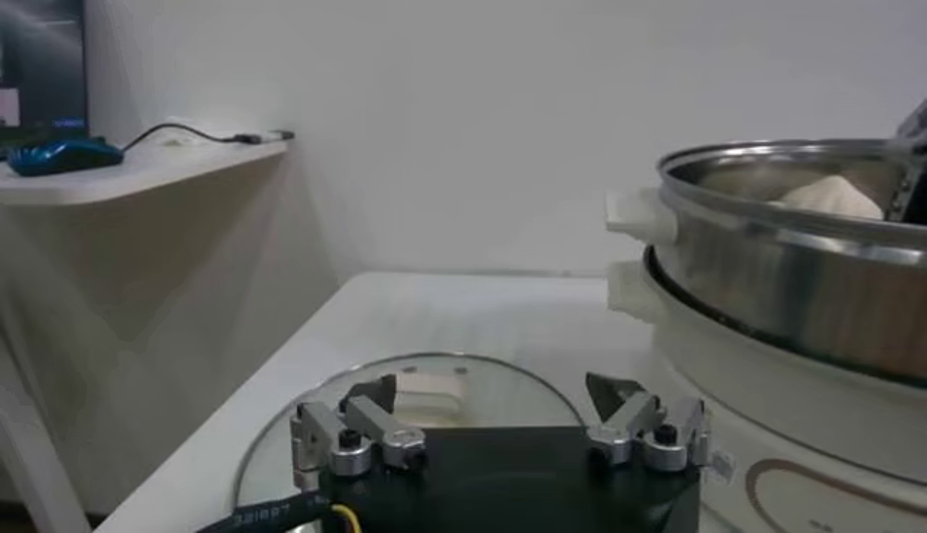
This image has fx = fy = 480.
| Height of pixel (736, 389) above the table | 11.4 cm |
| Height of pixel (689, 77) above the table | 27.1 cm |
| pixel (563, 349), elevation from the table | 0.0 cm |
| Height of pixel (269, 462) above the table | 0.0 cm |
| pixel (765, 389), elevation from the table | 12.4 cm |
